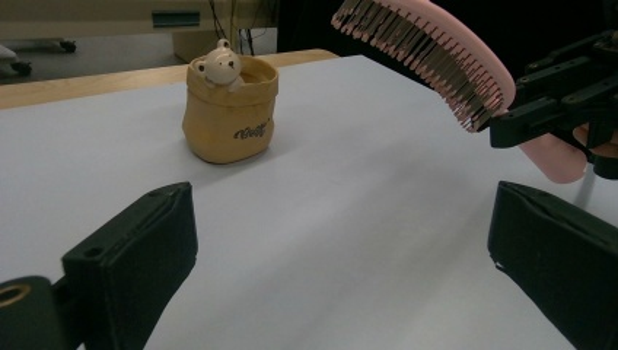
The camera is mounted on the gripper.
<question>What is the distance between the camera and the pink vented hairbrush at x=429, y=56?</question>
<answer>18.0 cm</answer>
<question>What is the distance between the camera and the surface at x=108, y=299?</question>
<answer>5.7 cm</answer>
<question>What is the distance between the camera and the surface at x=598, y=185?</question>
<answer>39.8 cm</answer>
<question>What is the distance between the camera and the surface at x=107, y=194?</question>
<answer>23.9 cm</answer>
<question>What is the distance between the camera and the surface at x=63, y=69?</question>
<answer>155.2 cm</answer>
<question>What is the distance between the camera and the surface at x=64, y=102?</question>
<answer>32.0 cm</answer>
